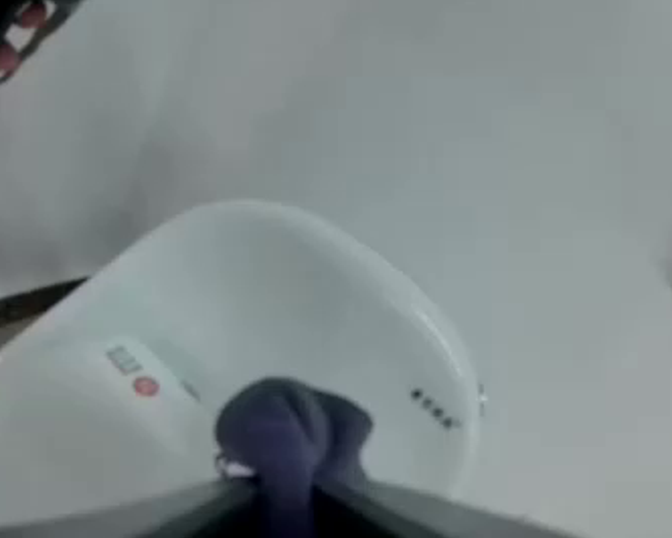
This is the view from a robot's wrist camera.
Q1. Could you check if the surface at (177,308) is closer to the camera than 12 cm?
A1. no

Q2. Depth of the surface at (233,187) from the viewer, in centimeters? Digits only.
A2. 61.7

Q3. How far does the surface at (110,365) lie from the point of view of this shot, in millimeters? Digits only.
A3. 204

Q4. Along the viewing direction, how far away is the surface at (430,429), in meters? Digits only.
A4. 0.234

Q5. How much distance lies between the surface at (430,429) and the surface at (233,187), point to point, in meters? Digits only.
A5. 0.571

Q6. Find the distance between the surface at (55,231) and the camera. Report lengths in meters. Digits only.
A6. 0.554

